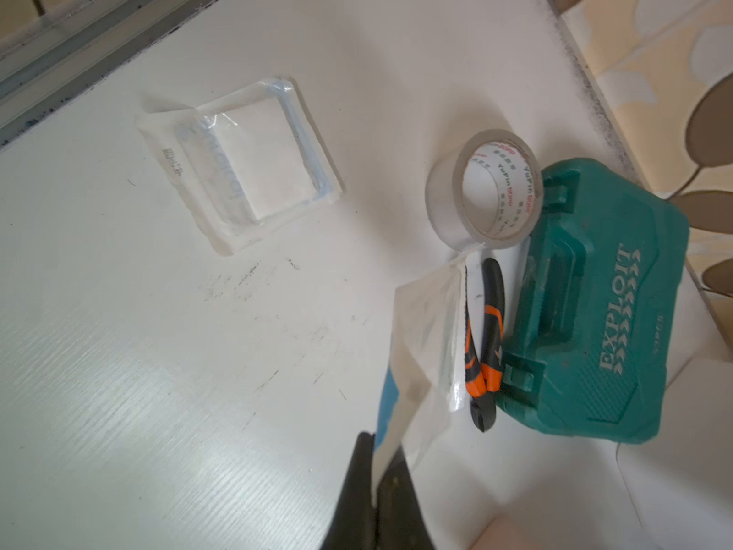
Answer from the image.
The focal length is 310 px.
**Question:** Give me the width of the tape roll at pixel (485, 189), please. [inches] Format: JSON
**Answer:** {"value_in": 4.2}

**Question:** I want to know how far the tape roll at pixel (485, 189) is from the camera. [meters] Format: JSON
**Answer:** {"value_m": 0.312}

